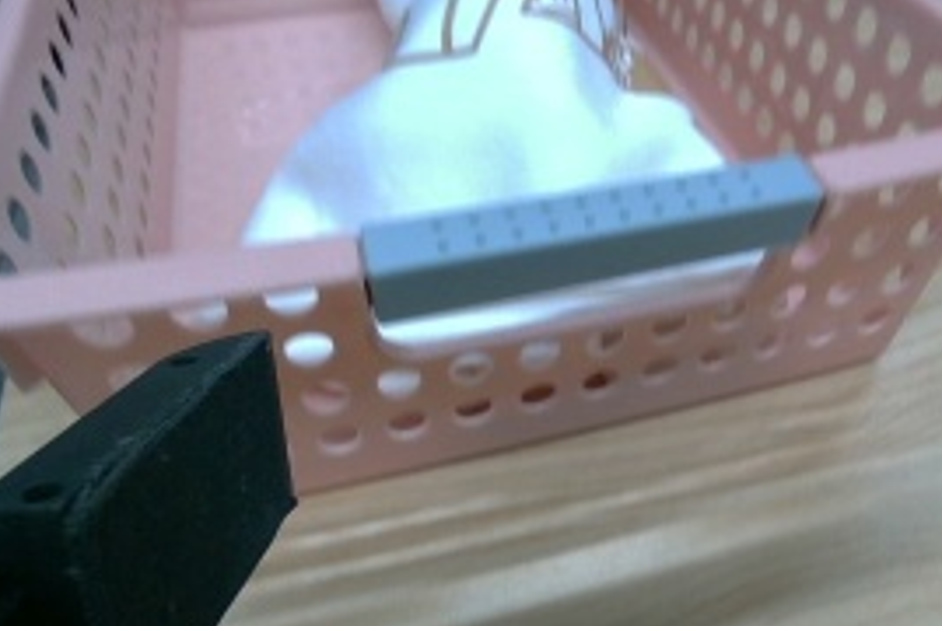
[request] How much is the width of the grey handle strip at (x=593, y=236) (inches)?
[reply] Around 0.6 inches across.
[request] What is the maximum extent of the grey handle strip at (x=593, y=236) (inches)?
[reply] Roughly 3.1 inches at its longest.
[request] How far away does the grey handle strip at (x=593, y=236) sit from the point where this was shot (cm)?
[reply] Somewhere near 12.2 centimeters.
